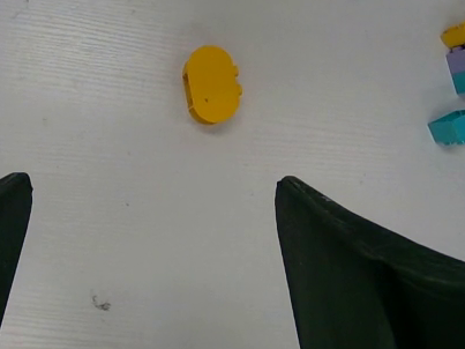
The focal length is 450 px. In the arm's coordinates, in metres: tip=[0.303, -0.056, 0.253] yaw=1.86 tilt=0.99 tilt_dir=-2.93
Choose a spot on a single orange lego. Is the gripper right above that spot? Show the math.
Single orange lego: at (212, 84)
Going straight down, the gripper lands at: (127, 180)
Error right in the image ≈ 0.066 m
Error up in the image ≈ 0.076 m
Image right, in the arm's axes = (cos(yaw), sin(yaw)) = (cos(1.86), sin(1.86)) = (-0.285, 0.958)
Image up, in the arm's axes = (-sin(yaw), cos(yaw)) = (-0.958, -0.285)
Move = error right × image right + error up × image up = 0.066 × (-0.285, 0.958) + 0.076 × (-0.958, -0.285) = (-0.092, 0.042) m
Target = tip + move = (0.303, -0.056) + (-0.092, 0.042) = (0.211, -0.014) m
Distance to move = √((-0.092)² + 0.042²) = 0.101 m
Lined up (within 0.02 m)? 0.101 ≥ 0.02, so no
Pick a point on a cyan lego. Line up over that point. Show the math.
Cyan lego: at (458, 126)
Going straight down, the gripper lands at: (127, 180)
Error right in the image ≈ 0.279 m
Error up in the image ≈ 0.046 m
Image right, in the arm's axes = (cos(yaw), sin(yaw)) = (cos(1.86), sin(1.86)) = (-0.285, 0.958)
Image up, in the arm's axes = (-sin(yaw), cos(yaw)) = (-0.958, -0.285)
Move = error right × image right + error up × image up = 0.279 × (-0.285, 0.958) + 0.046 × (-0.958, -0.285) = (-0.124, 0.254) m
Target = tip + move = (0.303, -0.056) + (-0.124, 0.254) = (0.179, 0.198) m
Distance to move = √((-0.124)² + 0.254²) = 0.283 m
Lined up already (within 0.02 m)? 0.283 ≥ 0.02, so no
